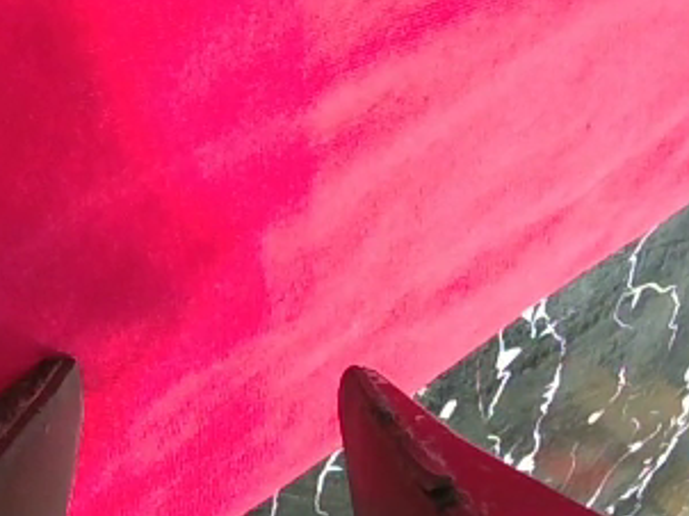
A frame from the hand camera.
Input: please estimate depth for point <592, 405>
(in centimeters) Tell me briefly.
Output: Point <592, 405> sits 30.5 cm from the camera.
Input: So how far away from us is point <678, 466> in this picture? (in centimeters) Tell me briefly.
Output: The camera is separated from point <678, 466> by 41.7 cm.
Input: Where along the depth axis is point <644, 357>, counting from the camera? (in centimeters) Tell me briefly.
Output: The camera is separated from point <644, 357> by 30.7 cm.
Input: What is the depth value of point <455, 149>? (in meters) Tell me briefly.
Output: The camera sees point <455, 149> at a depth of 0.167 m.
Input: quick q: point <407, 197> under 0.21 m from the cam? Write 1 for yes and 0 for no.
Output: 1
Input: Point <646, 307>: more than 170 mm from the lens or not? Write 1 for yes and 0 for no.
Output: 1
